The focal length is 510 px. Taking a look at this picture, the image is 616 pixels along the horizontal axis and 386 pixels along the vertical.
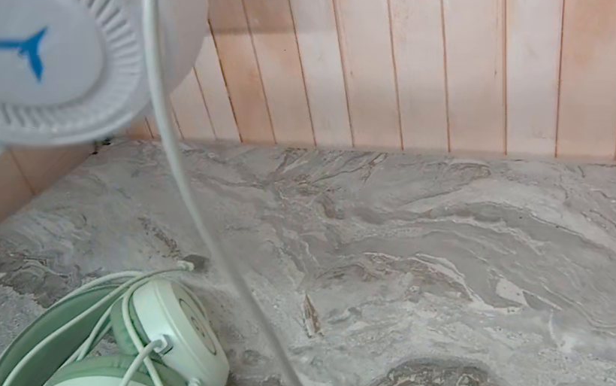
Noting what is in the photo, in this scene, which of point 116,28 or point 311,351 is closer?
point 116,28

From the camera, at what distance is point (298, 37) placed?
2.338 ft

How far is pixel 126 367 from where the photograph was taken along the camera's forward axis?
1.165 ft

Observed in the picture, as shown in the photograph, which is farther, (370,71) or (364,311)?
(370,71)

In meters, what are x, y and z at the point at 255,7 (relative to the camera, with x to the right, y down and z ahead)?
(-0.068, -0.243, 0.721)

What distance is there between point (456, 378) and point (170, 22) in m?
0.332

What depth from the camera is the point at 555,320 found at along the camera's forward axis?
0.401 m

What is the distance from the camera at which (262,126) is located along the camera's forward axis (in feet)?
2.695

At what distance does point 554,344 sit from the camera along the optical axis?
38.3 cm

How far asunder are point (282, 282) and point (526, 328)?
0.793ft

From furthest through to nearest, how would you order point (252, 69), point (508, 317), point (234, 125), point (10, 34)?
1. point (234, 125)
2. point (252, 69)
3. point (508, 317)
4. point (10, 34)

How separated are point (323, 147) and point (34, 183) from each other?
49.7cm

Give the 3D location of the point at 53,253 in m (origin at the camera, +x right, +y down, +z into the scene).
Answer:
(-0.302, 0.069, 0.674)

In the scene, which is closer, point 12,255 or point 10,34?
point 10,34

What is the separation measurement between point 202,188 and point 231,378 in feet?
1.055

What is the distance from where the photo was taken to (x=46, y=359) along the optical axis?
478mm

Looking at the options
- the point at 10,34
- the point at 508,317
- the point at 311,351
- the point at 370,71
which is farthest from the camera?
the point at 370,71

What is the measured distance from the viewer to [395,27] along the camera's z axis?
0.640 metres

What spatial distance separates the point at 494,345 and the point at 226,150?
51.7 cm

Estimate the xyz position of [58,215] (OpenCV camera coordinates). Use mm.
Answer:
(-331, 28, 752)

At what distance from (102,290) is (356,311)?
22.9cm

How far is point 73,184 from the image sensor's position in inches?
32.20

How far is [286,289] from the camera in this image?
51.6 centimetres
